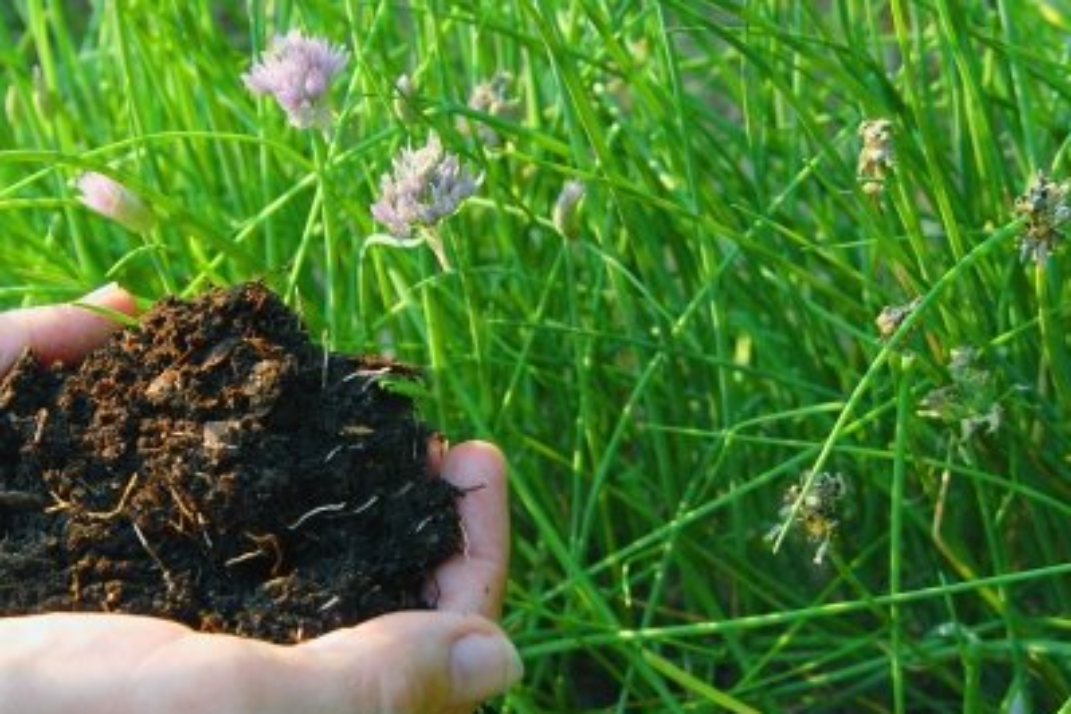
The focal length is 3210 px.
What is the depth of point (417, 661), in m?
0.706
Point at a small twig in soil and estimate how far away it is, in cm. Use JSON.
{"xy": [95, 514], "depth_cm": 77.1}
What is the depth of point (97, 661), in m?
0.704
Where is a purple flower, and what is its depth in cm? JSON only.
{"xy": [422, 189], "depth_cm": 78.4}
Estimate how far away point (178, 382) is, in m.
0.778
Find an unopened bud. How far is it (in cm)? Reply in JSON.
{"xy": [114, 202], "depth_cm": 83.1}
